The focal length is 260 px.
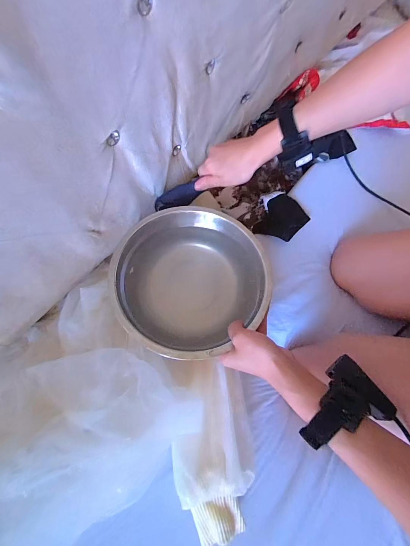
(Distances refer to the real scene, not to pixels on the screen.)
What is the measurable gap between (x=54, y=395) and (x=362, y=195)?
0.645 meters

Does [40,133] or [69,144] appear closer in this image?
[40,133]

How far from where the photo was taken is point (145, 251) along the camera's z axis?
1.334 ft

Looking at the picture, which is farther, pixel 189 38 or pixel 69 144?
pixel 189 38

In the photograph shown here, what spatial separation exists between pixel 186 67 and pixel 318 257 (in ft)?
1.213

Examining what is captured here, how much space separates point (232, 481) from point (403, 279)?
0.367 m

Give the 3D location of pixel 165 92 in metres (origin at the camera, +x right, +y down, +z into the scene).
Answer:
(-0.055, -0.251, 0.356)

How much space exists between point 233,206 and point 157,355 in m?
0.365

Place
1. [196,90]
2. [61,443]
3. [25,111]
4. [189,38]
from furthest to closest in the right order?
[196,90] → [189,38] → [61,443] → [25,111]

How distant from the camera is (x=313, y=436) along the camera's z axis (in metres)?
0.247

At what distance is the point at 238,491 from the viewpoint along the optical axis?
0.977 feet

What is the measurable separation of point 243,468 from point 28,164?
1.391ft

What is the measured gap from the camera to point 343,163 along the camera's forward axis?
21.84 inches

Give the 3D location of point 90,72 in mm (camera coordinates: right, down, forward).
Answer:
(-117, -205, 263)

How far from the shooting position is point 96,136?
30.8cm

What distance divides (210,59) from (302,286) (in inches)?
15.24

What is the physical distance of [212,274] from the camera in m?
0.424

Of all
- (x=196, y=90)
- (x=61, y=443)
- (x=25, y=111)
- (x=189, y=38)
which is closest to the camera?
(x=25, y=111)

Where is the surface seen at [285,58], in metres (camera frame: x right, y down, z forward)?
(0.176, -0.467, 0.559)

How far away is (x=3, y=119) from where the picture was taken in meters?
0.231

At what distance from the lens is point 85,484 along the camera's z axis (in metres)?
0.262

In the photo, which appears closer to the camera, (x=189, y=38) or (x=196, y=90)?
(x=189, y=38)

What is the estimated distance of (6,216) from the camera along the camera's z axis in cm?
28.0
